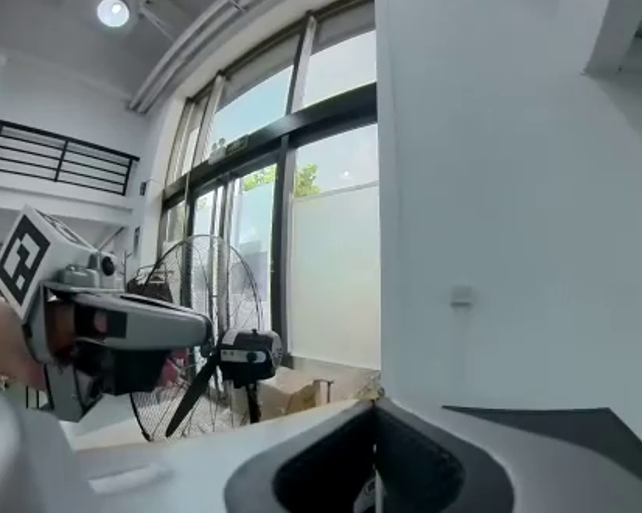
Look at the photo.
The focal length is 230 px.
Which of point (x=423, y=296) or point (x=291, y=296) is the shorter distance from the camera? Answer: Checking point (x=423, y=296) against point (x=291, y=296), the one with less depth is point (x=423, y=296).
Give me the range from the camera to point (x=258, y=263). Answer: Point (x=258, y=263) is at a depth of 1.96m.
Which of the two, point (x=425, y=314) or point (x=345, y=201), is further from the camera? Answer: Seen from the camera, of point (x=425, y=314) and point (x=345, y=201) the further one is point (x=345, y=201).
Point (x=423, y=327) is how far from the camera? Answer: The range from the camera to point (x=423, y=327) is 0.92m.
does point (x=179, y=199) exceed 2m in distance from the camera
Write 1 for yes and 0 for no. Answer: 1
